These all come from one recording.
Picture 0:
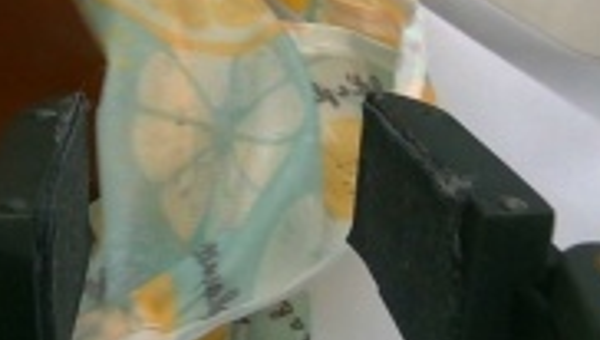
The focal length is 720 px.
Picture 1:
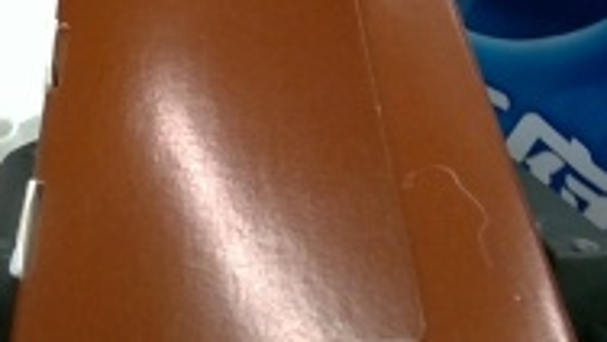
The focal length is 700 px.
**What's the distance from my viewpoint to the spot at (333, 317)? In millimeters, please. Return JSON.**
{"result_mm": 68}

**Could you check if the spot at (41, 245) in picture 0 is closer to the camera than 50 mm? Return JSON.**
{"result": false}

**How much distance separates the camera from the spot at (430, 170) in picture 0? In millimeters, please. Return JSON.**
{"result_mm": 82}

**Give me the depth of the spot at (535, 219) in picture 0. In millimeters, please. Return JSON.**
{"result_mm": 73}

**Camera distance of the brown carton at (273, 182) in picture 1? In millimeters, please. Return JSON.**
{"result_mm": 77}

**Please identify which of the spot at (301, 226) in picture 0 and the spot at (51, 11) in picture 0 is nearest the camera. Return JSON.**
{"result": "spot at (51, 11) in picture 0"}

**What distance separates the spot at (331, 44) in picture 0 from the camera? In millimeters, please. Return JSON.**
{"result_mm": 178}

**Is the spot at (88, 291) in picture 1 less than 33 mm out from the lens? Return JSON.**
{"result": false}

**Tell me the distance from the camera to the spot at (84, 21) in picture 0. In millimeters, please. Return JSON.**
{"result_mm": 121}

